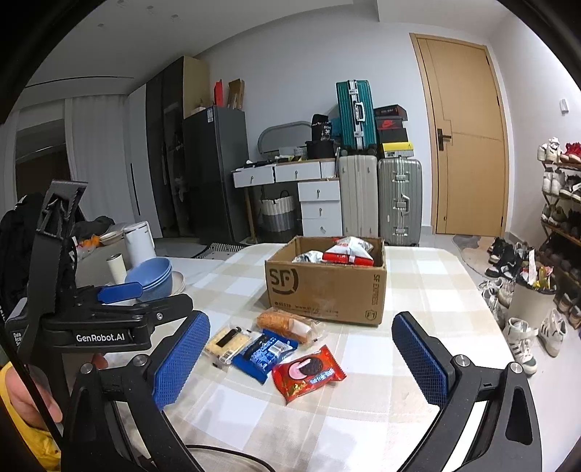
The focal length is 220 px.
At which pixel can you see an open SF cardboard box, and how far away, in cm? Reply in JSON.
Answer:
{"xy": [323, 287], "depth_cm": 35.3}

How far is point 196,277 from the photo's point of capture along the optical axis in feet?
2.60

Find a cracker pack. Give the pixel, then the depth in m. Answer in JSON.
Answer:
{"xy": [227, 341], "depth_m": 0.320}

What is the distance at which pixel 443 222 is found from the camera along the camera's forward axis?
2.03m

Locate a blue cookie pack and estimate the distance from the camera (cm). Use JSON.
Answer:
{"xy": [263, 354], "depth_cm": 28.6}

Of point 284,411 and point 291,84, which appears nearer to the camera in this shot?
point 284,411

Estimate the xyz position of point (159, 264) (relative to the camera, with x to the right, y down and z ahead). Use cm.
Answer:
(-47.5, 4.6, 64.6)

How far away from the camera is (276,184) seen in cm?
225.3

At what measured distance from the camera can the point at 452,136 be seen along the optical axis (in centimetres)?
168.4

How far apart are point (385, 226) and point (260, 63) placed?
235.8 centimetres

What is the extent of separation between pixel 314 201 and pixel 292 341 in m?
1.66

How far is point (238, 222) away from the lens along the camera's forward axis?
2292mm

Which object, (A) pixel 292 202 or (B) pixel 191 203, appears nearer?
(A) pixel 292 202

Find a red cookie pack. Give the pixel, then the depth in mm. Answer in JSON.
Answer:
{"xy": [308, 374], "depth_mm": 243}

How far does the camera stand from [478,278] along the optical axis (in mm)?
1176

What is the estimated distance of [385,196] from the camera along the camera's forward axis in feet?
5.41

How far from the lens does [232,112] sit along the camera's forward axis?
202.0 cm

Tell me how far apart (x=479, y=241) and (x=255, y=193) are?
7.940 ft

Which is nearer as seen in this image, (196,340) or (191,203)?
(196,340)

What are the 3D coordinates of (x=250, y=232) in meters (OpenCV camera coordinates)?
(-0.563, -0.204, 2.434)

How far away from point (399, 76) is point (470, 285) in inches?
91.95

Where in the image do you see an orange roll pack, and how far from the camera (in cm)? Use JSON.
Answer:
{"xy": [287, 325], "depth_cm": 33.2}
